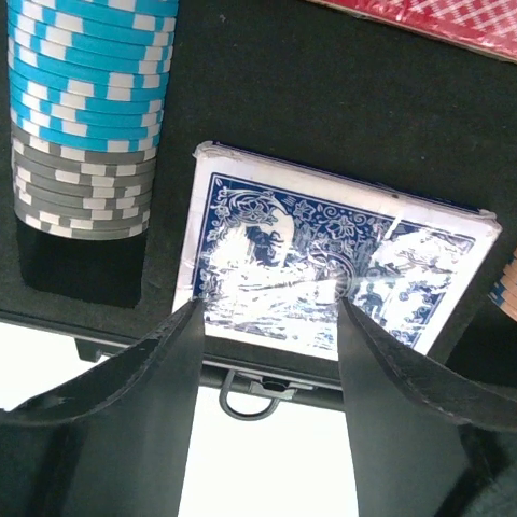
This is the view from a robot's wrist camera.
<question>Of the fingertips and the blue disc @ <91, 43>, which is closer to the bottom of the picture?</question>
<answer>the fingertips</answer>
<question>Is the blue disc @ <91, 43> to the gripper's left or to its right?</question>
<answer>left</answer>
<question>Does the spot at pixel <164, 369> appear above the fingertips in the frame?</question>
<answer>no</answer>
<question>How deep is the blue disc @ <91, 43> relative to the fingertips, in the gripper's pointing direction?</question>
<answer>roughly 2cm</answer>
